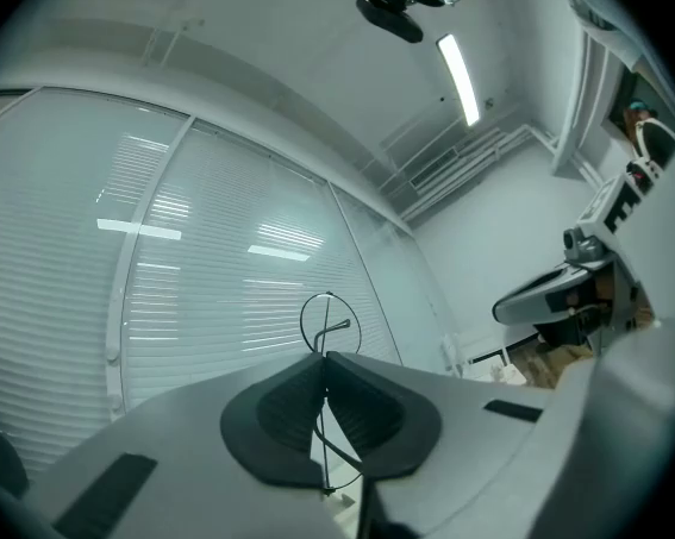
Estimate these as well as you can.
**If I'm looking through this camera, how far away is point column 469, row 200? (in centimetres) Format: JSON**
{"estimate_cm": 252.7}

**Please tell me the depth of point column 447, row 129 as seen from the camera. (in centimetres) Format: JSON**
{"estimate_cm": 193.1}

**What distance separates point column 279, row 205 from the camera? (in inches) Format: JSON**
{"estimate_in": 32.9}

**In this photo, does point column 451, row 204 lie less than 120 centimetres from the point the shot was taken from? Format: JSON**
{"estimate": false}

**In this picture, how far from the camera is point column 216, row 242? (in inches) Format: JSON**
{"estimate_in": 19.9}

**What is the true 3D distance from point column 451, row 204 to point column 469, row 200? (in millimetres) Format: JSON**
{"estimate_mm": 306}

